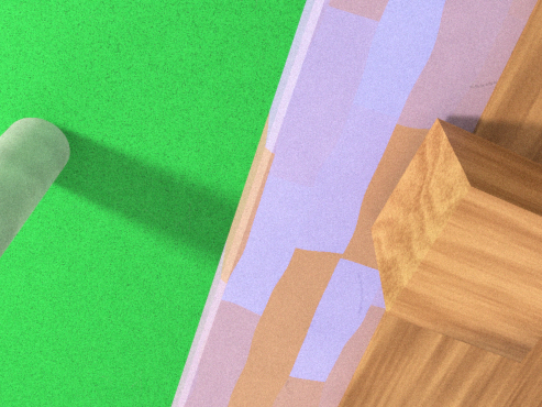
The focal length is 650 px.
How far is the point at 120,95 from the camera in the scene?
90.2 centimetres

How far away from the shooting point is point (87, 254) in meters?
1.038

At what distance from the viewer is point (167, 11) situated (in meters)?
0.842

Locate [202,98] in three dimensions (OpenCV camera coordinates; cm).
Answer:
(-9.4, -14.5, 90.0)

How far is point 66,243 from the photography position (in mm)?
1029

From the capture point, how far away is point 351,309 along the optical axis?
200 mm

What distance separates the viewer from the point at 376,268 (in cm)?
19.2

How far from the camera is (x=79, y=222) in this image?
1.008 m

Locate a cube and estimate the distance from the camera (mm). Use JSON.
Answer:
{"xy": [483, 243], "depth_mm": 140}

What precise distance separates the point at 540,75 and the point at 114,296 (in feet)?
3.248

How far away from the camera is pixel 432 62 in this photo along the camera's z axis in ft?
0.525

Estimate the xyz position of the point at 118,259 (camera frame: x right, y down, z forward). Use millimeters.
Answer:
(-239, 87, 1040)
